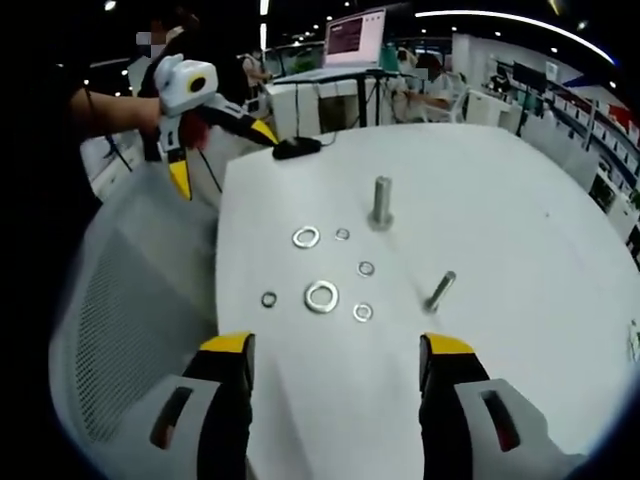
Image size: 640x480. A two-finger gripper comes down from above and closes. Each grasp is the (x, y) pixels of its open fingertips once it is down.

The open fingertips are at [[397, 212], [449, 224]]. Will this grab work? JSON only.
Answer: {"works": false, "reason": "misses"}

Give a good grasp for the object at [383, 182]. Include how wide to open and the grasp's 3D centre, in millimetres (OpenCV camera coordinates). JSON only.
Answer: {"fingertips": [[357, 208], [403, 196]], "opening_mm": 63, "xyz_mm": [64, -50, 240]}

